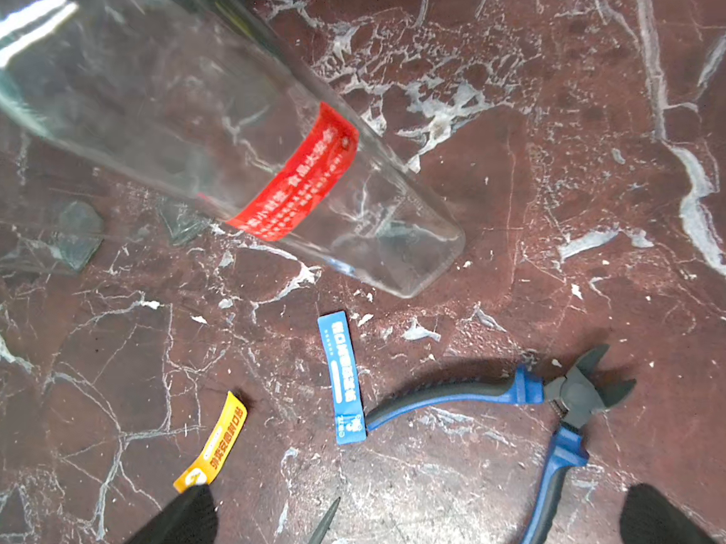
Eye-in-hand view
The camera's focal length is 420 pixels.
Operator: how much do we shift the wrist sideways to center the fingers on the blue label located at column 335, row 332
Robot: 5.6 centimetres to the left
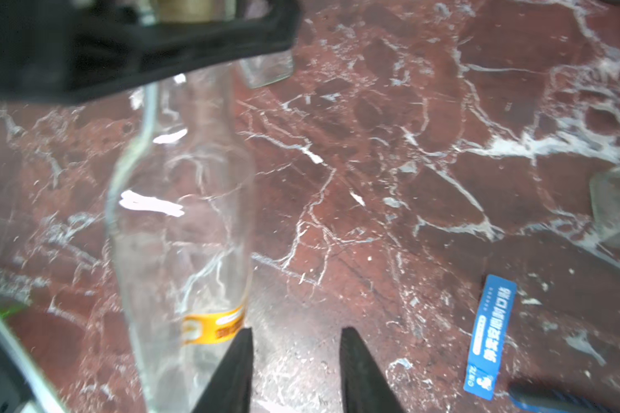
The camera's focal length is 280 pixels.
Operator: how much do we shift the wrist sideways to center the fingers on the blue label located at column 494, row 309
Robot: 14.8 centimetres to the right
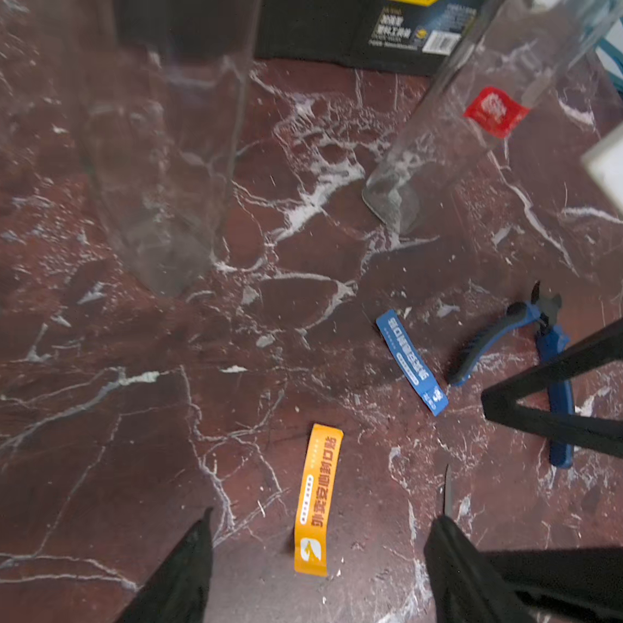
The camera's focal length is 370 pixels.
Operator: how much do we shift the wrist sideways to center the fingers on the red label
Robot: 10.0 centimetres to the right
